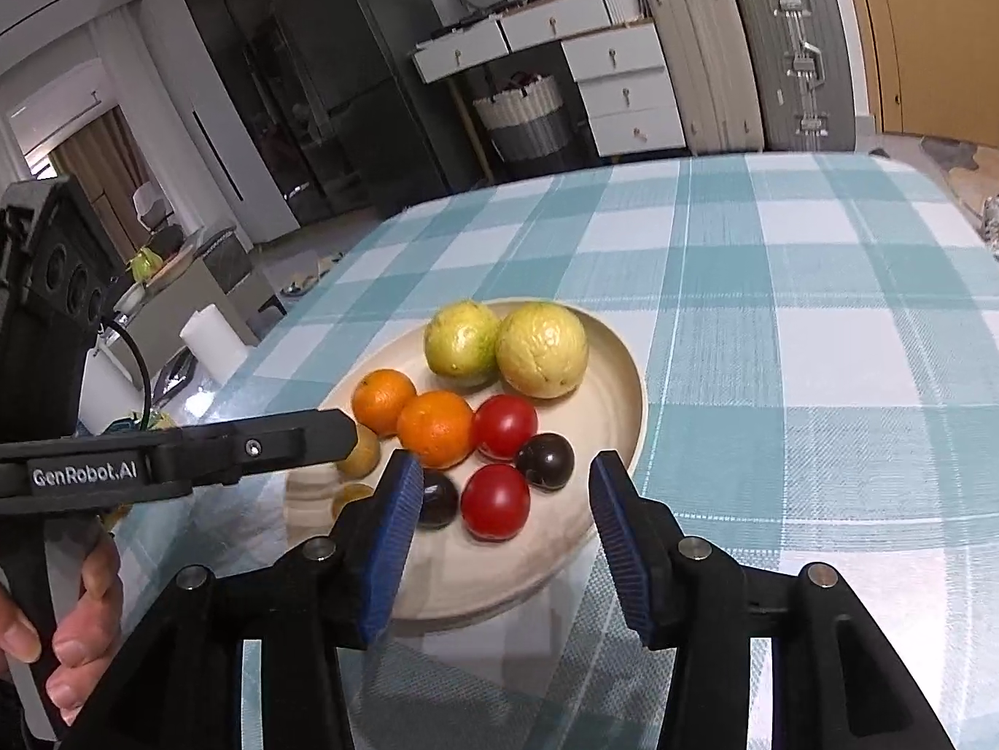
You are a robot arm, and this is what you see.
**From the camera's view, which way should the red tomato seen at (494,503) not be slid if it is meant to get closer to the paper roll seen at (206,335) sideways: left or right?**
right

**Reading the image from its right edge, does the paper roll come later than the red tomato seen at (494,503)?**
yes

**Suppose a lens blur is added that grows stronger with distance from the camera. Which of the red tomato seen at (494,503) or the paper roll would be more blurred?**
the paper roll

**If a depth map placed the paper roll at the distance where the red tomato seen at (494,503) really is, would the mapped distance for the paper roll be too high or too low?**
too low

**If objects in the photo were listed from top to bottom, which of the paper roll or the red tomato seen at (494,503) would come earlier?**
the paper roll

